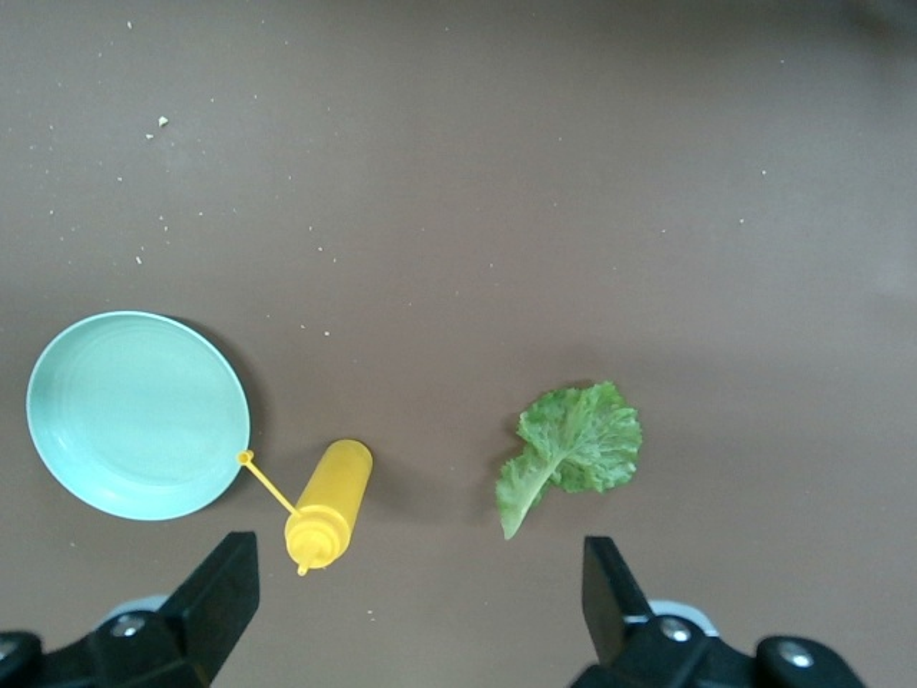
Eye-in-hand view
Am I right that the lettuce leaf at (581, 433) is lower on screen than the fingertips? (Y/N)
N

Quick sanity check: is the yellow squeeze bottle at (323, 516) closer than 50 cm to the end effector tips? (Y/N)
Y

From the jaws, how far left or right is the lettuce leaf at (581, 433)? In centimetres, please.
Right: 12.6 cm

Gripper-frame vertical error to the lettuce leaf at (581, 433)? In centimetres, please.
Down: 6.3 cm

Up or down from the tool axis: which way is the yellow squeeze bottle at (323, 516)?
Down

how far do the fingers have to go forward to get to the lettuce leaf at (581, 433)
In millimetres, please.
351 mm

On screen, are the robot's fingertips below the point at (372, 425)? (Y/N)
Y

